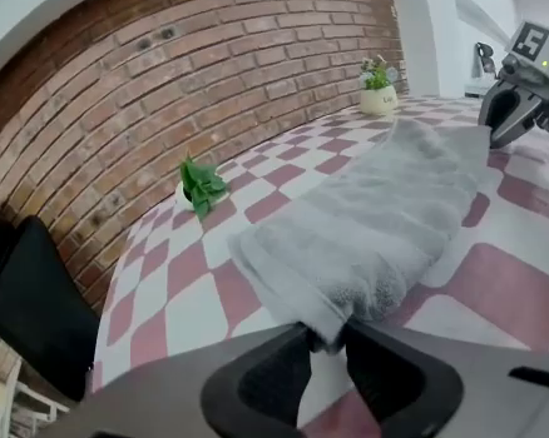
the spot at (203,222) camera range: 33.8 cm
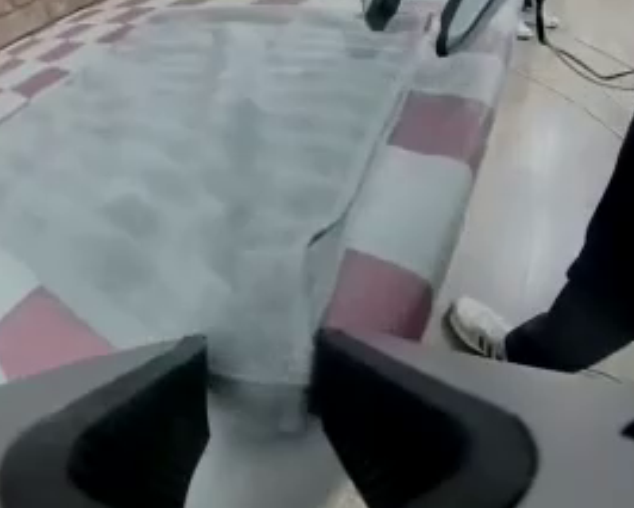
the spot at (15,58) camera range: 40.3 cm
